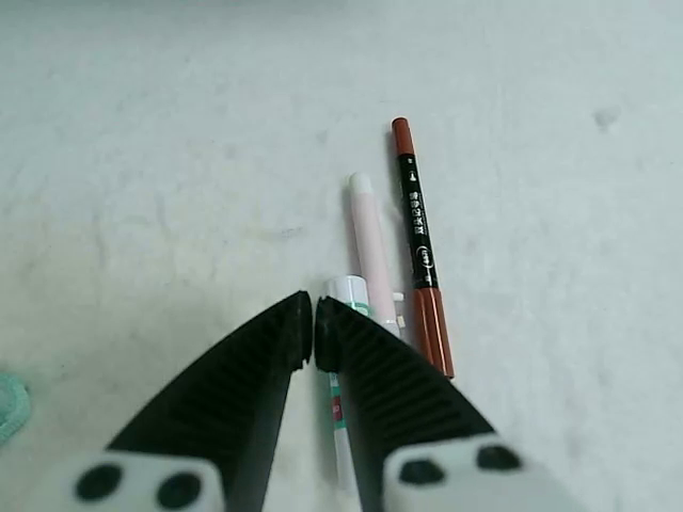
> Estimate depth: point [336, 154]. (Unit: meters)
0.283
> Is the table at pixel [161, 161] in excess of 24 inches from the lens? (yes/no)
No.
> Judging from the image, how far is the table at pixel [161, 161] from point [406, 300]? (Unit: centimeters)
15.4
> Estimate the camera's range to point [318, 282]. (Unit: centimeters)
25.3
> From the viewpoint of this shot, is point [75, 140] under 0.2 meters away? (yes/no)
No.
